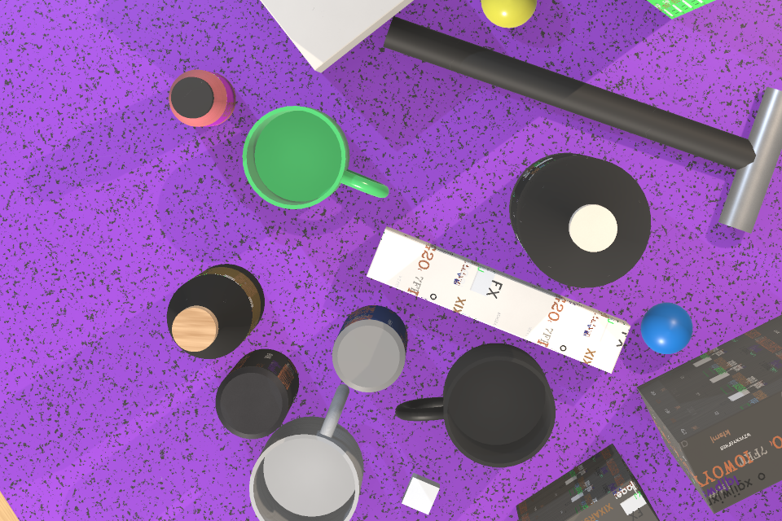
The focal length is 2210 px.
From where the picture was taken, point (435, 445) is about 5.7 feet away.
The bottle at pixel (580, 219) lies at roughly 4.6 feet from the camera.
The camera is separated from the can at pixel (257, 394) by 5.2 feet.
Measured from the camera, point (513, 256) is 5.7 feet away.
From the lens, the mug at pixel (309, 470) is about 5.7 feet away.
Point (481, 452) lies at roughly 5.5 feet from the camera.
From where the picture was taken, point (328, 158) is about 5.6 feet away.
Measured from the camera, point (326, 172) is 5.6 feet away.
